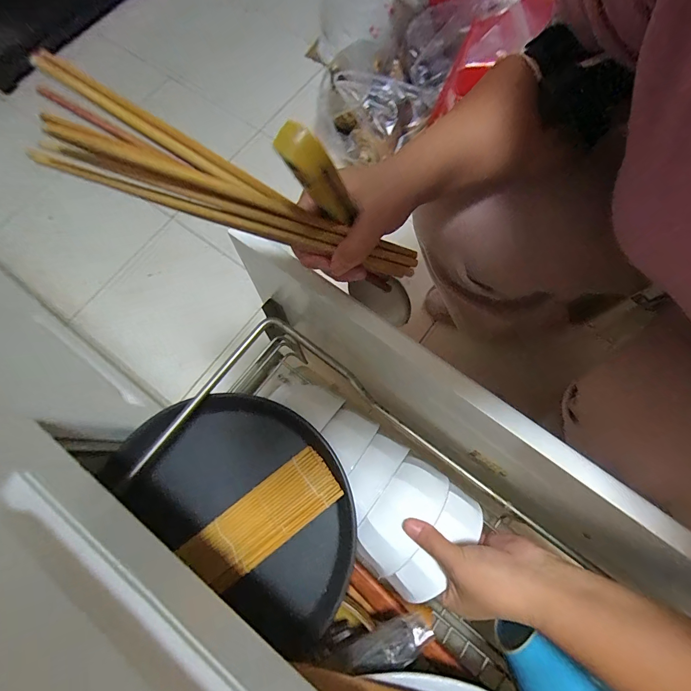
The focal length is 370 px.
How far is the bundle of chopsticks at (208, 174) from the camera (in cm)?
22.9
